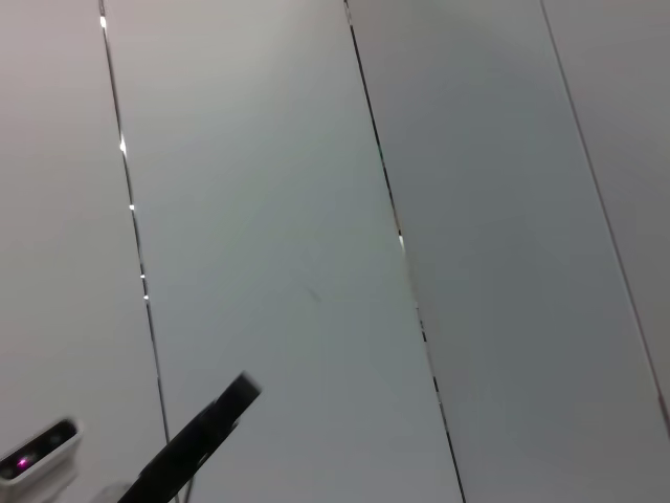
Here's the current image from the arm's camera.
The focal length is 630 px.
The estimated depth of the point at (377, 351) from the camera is 919 millimetres.
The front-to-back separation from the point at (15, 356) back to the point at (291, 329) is 133 millimetres.
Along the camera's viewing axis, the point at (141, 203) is 852 millimetres out.
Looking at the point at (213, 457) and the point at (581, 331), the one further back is the point at (213, 457).
